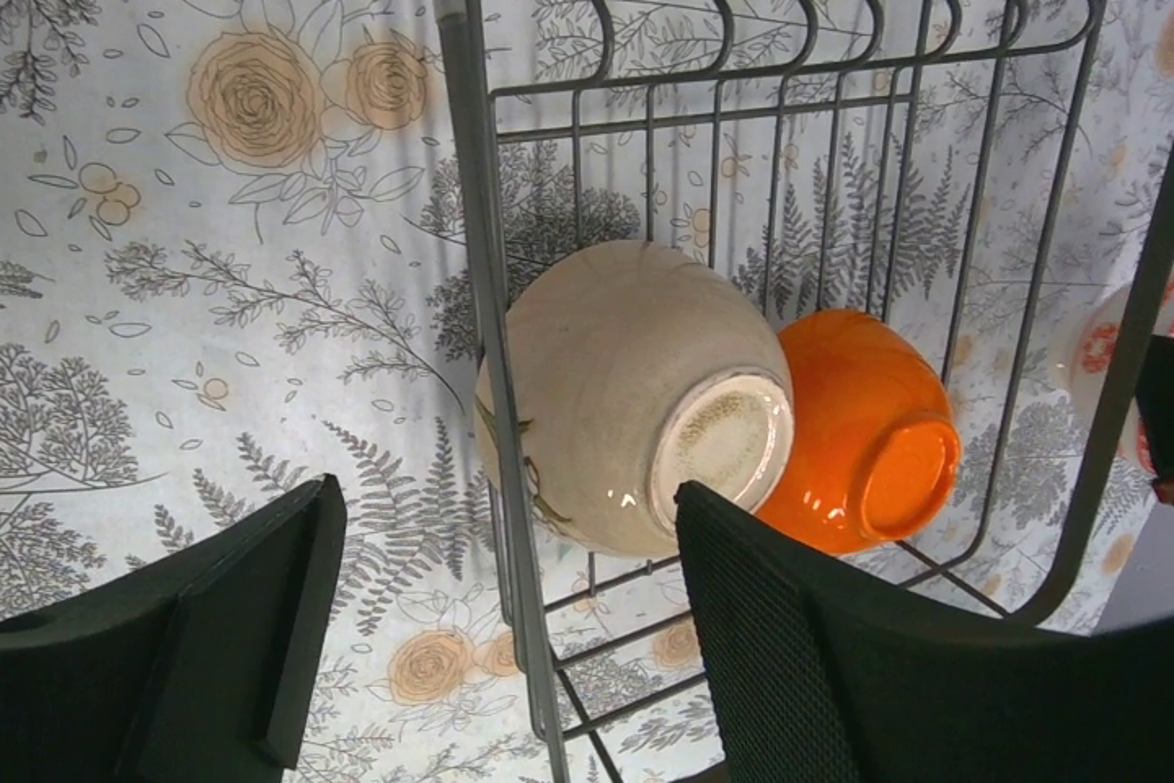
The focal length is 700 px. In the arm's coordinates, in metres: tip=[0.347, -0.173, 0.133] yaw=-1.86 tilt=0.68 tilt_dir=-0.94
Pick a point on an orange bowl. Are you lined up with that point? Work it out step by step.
Orange bowl: pixel (865, 433)
Going straight down, the gripper lands at: (361, 346)
Error right in the picture ≈ 0.175 m
Error up in the picture ≈ -0.038 m
Picture right, in the arm's axes = (cos(yaw), sin(yaw)) = (cos(-1.86), sin(-1.86)) = (-0.285, -0.958)
Picture up, in the arm's axes = (-sin(yaw), cos(yaw)) = (0.958, -0.285)
Move = error right × picture right + error up × picture up = 0.175 × (-0.285, -0.958) + (-0.038) × (0.958, -0.285) = (-0.086, -0.157) m
Target = tip + move = (0.347, -0.173) + (-0.086, -0.157) = (0.261, -0.330) m
Length of the move = √((-0.086)² + (-0.157)²) = 0.179 m
Lined up (within 0.02 m)? 0.179 ≥ 0.02, so no
